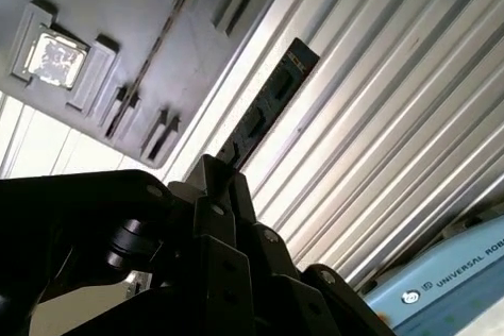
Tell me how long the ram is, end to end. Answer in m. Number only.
0.047
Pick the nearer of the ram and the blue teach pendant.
ram
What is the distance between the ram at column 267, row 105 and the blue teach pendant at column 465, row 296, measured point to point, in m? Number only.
0.352
